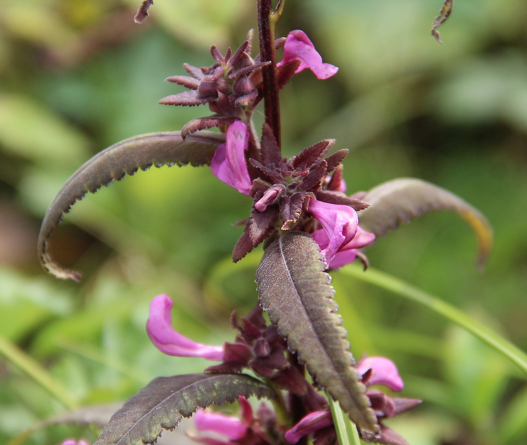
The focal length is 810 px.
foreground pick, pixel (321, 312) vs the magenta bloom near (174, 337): Pixel (321, 312).
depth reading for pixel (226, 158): 13.6 cm.
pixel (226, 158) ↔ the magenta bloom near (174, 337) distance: 3.7 cm.
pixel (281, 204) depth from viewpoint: 13.1 cm.
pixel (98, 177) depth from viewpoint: 13.4 cm.
